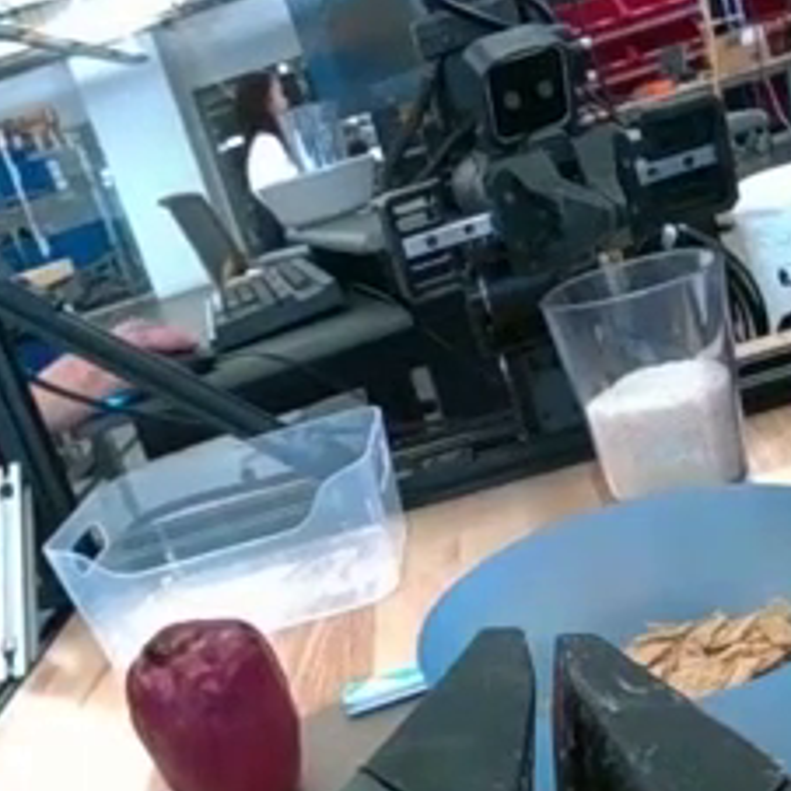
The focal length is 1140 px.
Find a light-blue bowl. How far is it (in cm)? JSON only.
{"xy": [698, 551], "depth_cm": 46.9}
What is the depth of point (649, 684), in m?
0.093
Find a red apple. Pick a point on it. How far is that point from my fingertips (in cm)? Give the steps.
Where the fingertips would meet: at (553, 681), depth ≈ 10.9 cm
Red apple: at (208, 691), depth ≈ 42.9 cm
Forward = object depth - fingertip depth = 42.9 - 10.9 = 32.0 cm
Right of the fingertips ≈ -9.9 cm
Down from the fingertips ≈ 5.8 cm
Total distance = √(forward² + right² + down²) = √(32.0² + (-9.9)² + 5.8²) = 34.0 cm
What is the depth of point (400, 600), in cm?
64.1
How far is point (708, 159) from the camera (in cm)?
59.8
